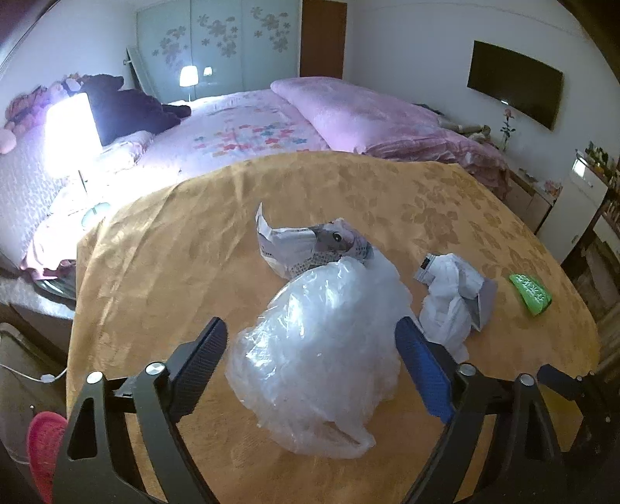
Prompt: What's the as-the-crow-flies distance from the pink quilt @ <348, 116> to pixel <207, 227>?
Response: 62.2cm

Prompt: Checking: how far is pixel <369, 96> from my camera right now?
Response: 100.7cm

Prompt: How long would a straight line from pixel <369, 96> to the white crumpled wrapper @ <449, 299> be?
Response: 123.4cm

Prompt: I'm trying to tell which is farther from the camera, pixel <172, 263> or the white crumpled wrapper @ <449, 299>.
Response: Pixel <172, 263>

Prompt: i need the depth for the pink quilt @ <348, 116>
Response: 63.8cm

